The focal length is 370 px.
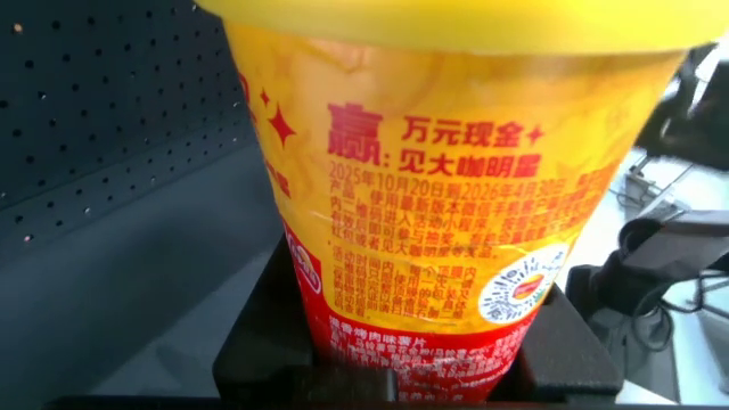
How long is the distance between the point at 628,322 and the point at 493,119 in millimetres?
543

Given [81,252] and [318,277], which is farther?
[81,252]

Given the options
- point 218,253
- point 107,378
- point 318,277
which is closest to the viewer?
point 318,277

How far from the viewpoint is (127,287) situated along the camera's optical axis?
12.59 inches

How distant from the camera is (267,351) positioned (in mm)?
71

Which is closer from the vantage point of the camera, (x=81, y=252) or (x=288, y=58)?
(x=288, y=58)

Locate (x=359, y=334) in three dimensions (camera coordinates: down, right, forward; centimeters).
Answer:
(2.1, -0.1, 6.4)

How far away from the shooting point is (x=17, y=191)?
0.28m

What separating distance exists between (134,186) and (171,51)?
13.9 cm

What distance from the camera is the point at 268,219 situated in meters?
0.43

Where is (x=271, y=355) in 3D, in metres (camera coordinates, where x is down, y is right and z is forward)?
(0.028, -0.017, 0.070)

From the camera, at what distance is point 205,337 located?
308 millimetres

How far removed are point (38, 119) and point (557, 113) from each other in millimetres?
355

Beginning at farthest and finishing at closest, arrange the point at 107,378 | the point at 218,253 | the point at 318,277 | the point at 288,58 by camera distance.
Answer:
the point at 218,253 > the point at 107,378 > the point at 318,277 > the point at 288,58

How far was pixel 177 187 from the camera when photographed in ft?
1.38

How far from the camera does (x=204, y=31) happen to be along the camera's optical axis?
0.37 m

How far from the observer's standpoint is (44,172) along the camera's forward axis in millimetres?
293

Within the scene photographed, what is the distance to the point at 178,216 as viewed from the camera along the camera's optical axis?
0.39m

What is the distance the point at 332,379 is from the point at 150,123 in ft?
1.22

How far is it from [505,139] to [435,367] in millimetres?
44

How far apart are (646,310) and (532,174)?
21.01 inches

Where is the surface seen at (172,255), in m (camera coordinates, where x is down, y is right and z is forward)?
(0.044, -0.184, 0.357)

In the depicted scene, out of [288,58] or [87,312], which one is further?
[87,312]
